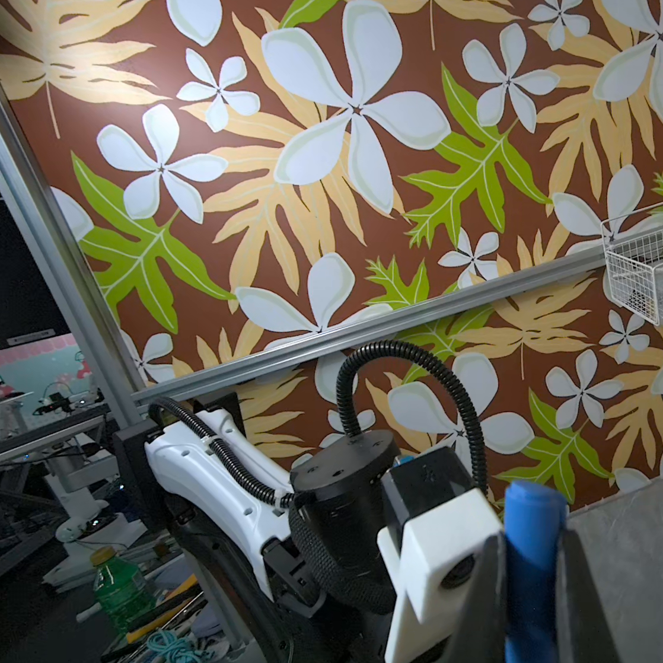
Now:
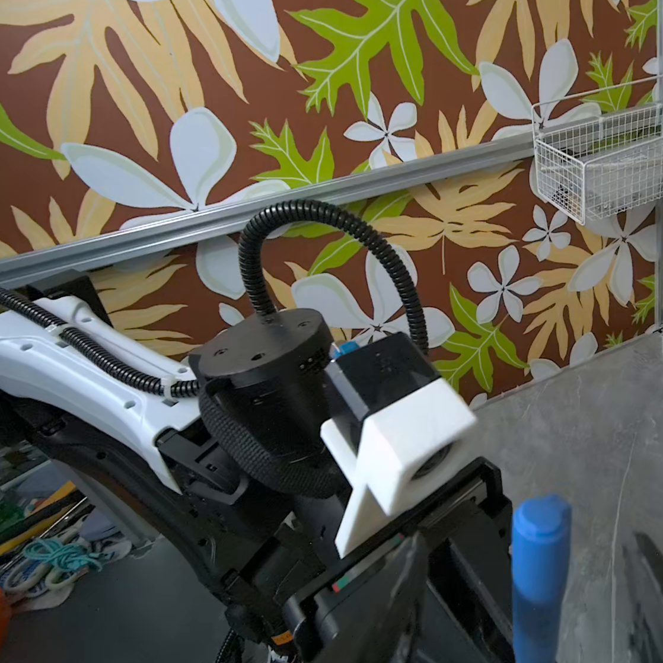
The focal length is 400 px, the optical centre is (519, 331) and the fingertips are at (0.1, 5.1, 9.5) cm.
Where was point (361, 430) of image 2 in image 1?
[402, 535]
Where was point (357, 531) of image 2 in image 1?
[402, 645]
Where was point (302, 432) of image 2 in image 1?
[367, 545]
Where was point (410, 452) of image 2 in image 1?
[438, 556]
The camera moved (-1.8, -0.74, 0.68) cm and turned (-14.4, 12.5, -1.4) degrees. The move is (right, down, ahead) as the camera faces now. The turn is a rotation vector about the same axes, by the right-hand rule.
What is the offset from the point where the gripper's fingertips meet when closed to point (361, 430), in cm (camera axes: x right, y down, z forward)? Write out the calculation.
Match in image 1: (402, 535)
Lens distortion: small
Corrected for the turn = (402, 535) rotated by (14.4, -12.5, 1.4) degrees = (311, 429)
Parallax in x = 311 − 361 = -50 px
Pixels from centre = 311 − 519 = -208 px
Depth = (focal length × move right − pixels from centre × move ahead) / parallax = (400 × (-1.8) − (-208) × 0.68) / (-50) = (-720 − (-141.44)) / (-50) = -578.56 / (-50) = 11.6 cm
Right of the camera ≈ -4.6 cm
Down from the camera ≈ 2.7 cm
From the fingertips = (right, down, depth) − fingertips = (-4.6, 2.7, 11.6) − (0.1, 5.1, 9.5) = (-4.7, -2.4, 2.1) cm
Between the fingers? no
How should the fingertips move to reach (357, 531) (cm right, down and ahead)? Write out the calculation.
Match in image 1: (402, 645)
Lens distortion: small
Corrected for the turn = (402, 645) rotated by (14.4, -12.5, 1.4) degrees = (319, 522)
Parallax in x = 319 − 357 = -38 px
Pixels from centre = 319 − 519 = -200 px
Depth = (focal length × move right − pixels from centre × move ahead) / parallax = (400 × (-1.8) − (-200) × 0.68) / (-38) = (-720 − (-136)) / (-38) = -584 / (-38) = 15.4 cm
Right of the camera ≈ -6.3 cm
Down from the camera ≈ 7.2 cm
From the fingertips = (right, down, depth) − fingertips = (-6.3, 7.2, 15.4) − (0.1, 5.1, 9.5) = (-6.4, 2.1, 5.9) cm
Between the fingers? no
